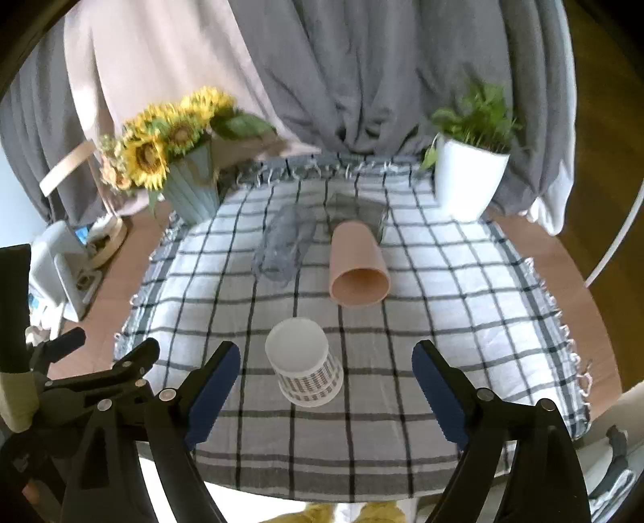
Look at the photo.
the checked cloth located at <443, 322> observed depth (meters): 0.291
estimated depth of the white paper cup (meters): 0.184
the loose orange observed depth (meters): no loose orange visible
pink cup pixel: <356, 266>
